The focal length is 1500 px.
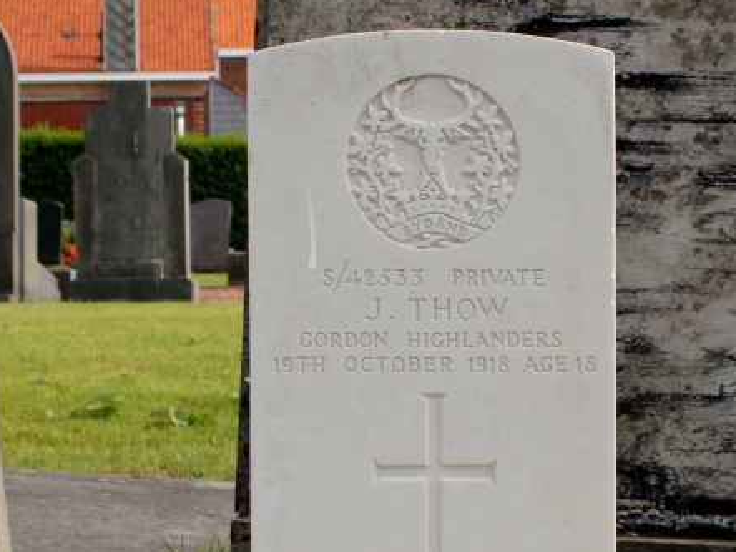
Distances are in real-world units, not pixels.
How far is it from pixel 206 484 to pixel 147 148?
11156 millimetres

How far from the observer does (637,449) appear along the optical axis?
14.1 feet

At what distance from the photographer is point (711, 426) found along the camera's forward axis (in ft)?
14.1

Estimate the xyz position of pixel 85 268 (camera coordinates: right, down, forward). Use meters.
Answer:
(-3.25, -0.08, 17.41)

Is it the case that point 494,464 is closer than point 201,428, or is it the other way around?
point 494,464

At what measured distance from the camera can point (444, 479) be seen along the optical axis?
3.21 m

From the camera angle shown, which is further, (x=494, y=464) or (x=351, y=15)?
(x=351, y=15)

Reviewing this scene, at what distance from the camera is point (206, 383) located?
9.44 m

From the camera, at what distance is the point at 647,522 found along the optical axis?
4317 mm

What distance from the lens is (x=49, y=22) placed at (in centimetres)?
4474

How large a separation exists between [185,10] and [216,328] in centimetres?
3322

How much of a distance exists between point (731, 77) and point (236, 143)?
25.4 meters

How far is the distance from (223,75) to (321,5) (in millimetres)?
42251

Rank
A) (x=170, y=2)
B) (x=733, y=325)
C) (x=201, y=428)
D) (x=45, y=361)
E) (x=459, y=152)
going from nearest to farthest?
(x=459, y=152)
(x=733, y=325)
(x=201, y=428)
(x=45, y=361)
(x=170, y=2)

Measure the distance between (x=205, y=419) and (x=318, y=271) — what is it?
4.98 metres

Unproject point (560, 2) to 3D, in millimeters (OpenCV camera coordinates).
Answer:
(555, -785, 4362)

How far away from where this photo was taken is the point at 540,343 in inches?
126

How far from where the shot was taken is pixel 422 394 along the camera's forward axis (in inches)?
127

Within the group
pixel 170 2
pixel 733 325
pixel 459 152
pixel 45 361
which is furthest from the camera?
pixel 170 2

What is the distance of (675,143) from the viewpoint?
4306mm

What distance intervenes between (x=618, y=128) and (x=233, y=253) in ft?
63.6

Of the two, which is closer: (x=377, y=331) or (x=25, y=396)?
(x=377, y=331)

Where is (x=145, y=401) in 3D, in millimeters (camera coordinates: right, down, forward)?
(-1290, 729, 8711)
